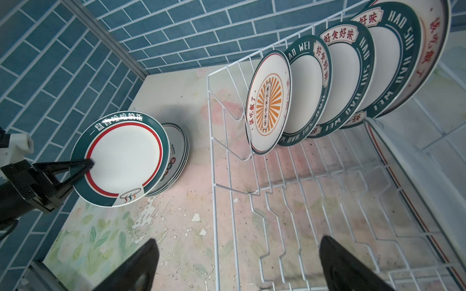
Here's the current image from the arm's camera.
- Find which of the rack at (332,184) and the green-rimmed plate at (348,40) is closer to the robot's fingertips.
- the rack
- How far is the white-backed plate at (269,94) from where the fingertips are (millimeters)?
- around 285 mm
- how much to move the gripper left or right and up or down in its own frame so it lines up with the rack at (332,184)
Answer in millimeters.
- 177 mm right, 96 mm down
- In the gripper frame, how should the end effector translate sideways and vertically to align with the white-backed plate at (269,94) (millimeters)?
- 68 mm right, 37 mm up
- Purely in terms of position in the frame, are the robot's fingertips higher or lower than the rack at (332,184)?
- lower
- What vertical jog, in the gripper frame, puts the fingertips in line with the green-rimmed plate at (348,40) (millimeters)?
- 119 mm up
